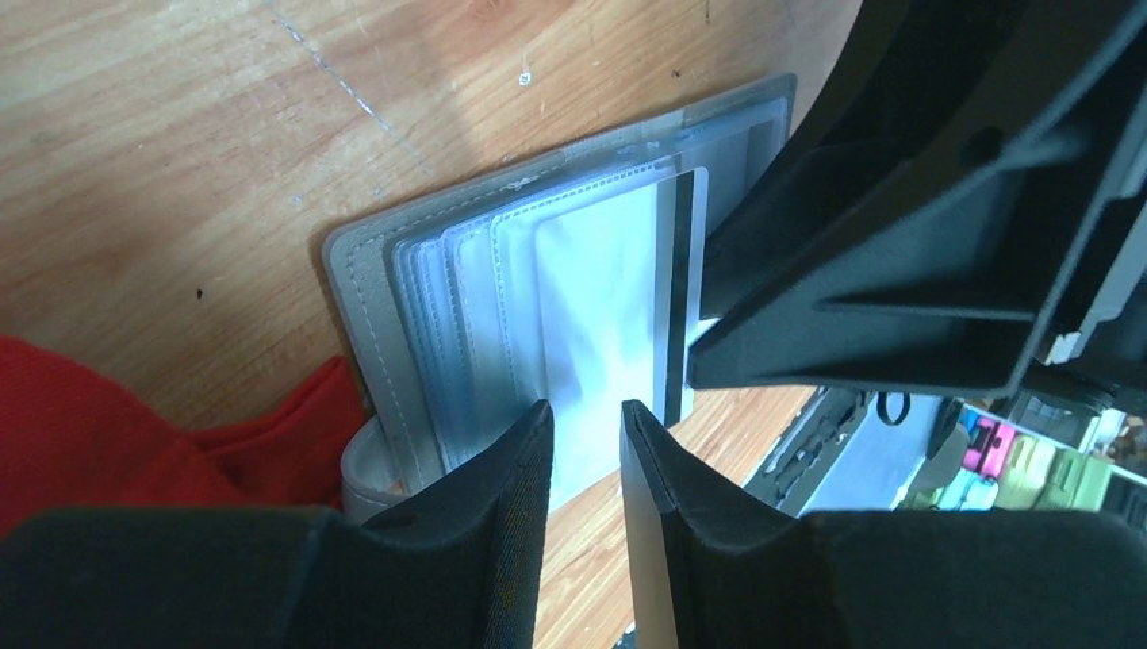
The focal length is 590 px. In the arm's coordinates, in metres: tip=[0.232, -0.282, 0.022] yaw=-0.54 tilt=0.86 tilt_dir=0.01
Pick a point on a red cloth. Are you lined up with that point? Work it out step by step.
Red cloth: pixel (94, 452)
Going straight down, the gripper lands at: (562, 391)
Offset right in the image ≈ -0.090 m
Offset up in the image ≈ 0.036 m, after correcting for the viewing angle (in raw pixels, the point is below the landing spot)
Image right, in the arm's axes = (cos(yaw), sin(yaw)) = (cos(-0.54), sin(-0.54)) = (0.858, -0.514)
Image up, in the arm's axes = (-sin(yaw), cos(yaw)) = (0.514, 0.858)
Move = offset right × image right + offset up × image up = -0.090 × (0.858, -0.514) + 0.036 × (0.514, 0.858) = (-0.059, 0.077) m
New position = tip + move = (0.232, -0.282) + (-0.059, 0.077) = (0.173, -0.205) m
Length of the move = √((-0.059)² + 0.077²) = 0.097 m
Lined up (within 0.02 m)? 0.097 ≥ 0.02, so no
